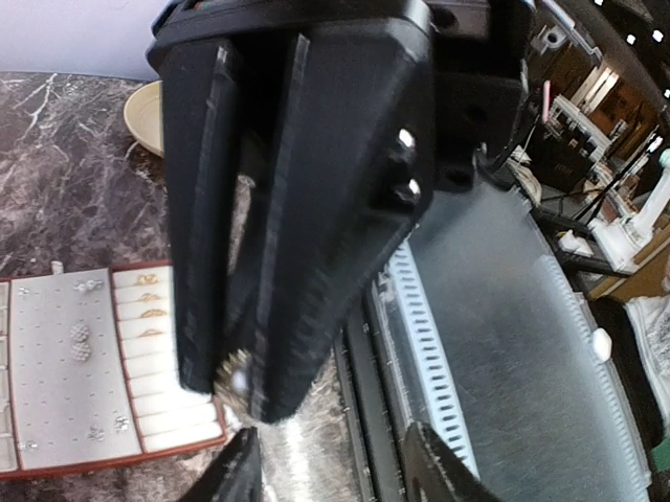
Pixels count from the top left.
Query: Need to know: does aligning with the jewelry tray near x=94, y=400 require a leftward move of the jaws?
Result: Yes
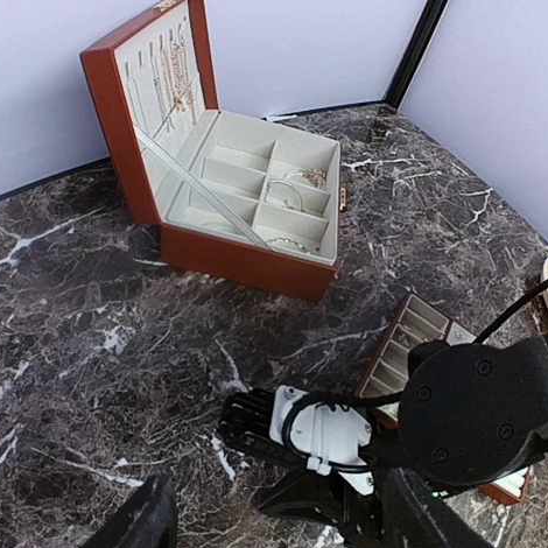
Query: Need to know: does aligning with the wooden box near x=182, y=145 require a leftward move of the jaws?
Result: Yes
